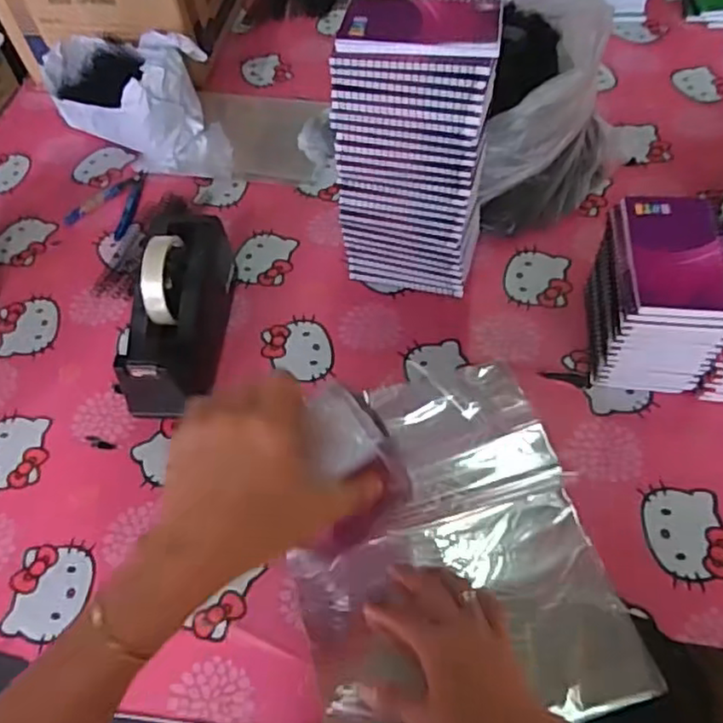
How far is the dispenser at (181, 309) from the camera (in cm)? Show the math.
Edge pixels: (203, 213), (153, 417)
True size ≈ 21.5 cm
Size in pixels = √((203 - 153)² + (417 - 213)²) = 210 px
Focal length ≈ 650 px
Distance = focal length × true size / size in pixels = 650 × 21.5 / 210 = 66.5 cm
